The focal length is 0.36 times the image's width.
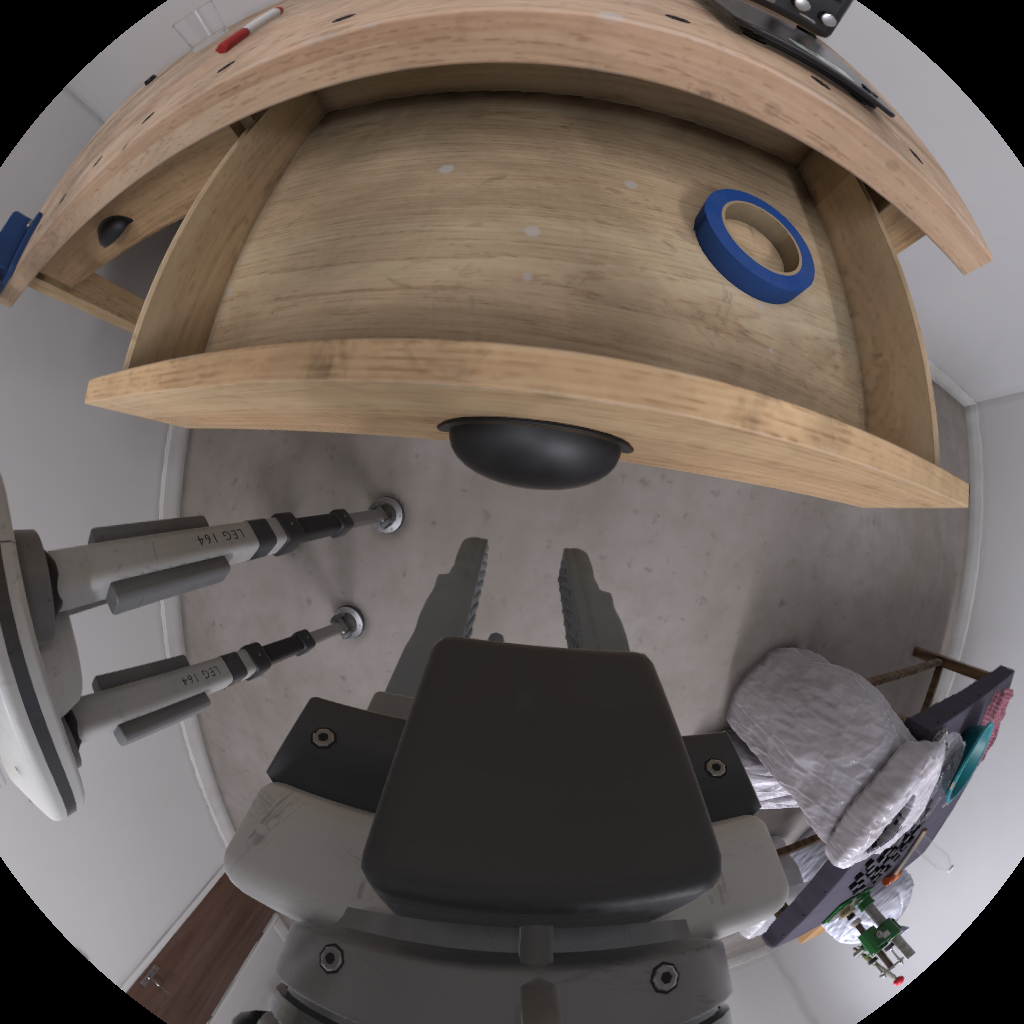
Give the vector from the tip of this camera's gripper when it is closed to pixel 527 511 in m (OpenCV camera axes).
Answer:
(0.034, -0.023, 0.778)

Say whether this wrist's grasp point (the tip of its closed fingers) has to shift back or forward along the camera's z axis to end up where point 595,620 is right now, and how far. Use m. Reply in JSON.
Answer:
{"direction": "back", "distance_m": 0.058}

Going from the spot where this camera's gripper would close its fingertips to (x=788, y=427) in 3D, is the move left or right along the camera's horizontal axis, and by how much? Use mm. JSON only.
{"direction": "right", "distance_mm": 105}

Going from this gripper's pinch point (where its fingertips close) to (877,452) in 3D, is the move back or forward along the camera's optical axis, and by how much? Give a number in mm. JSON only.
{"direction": "back", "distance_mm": 51}

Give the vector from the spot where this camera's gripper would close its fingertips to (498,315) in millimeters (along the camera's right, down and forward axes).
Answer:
(-14, -153, 57)

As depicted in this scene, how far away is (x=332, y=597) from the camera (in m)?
0.956

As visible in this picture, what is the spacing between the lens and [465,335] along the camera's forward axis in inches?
8.85

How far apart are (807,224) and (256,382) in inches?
19.60

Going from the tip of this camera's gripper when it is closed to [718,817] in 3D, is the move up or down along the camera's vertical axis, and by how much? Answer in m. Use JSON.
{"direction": "down", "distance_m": 0.026}

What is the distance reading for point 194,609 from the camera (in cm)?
96.7

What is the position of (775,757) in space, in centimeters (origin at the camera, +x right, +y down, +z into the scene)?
(67.8, 63.2, 63.8)

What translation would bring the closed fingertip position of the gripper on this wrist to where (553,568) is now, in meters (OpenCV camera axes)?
(0.101, 0.124, 0.778)

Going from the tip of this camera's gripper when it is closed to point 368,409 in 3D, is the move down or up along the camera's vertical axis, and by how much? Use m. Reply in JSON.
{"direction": "up", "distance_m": 0.071}

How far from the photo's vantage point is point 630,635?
3.094 feet

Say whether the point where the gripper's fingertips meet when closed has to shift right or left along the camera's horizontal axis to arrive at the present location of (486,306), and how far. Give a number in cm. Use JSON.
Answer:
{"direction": "left", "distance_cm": 2.3}

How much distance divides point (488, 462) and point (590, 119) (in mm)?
393

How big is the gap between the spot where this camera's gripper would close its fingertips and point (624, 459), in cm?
10.4

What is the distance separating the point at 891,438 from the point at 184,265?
598 mm

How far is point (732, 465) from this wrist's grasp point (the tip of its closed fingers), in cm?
13.0

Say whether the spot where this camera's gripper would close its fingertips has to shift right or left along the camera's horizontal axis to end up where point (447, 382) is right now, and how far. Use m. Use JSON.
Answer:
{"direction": "left", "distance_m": 0.027}
